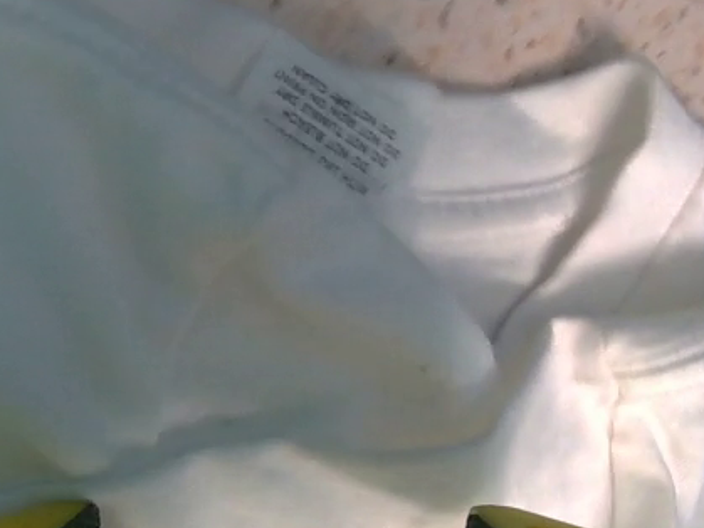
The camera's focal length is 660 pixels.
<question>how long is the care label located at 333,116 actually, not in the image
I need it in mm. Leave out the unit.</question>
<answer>30</answer>
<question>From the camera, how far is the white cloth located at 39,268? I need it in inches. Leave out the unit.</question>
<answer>3.7</answer>
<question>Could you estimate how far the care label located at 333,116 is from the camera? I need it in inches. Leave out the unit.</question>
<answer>4.4</answer>
